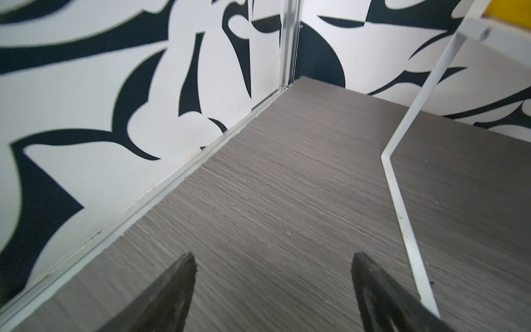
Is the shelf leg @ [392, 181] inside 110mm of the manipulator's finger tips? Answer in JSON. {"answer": false}
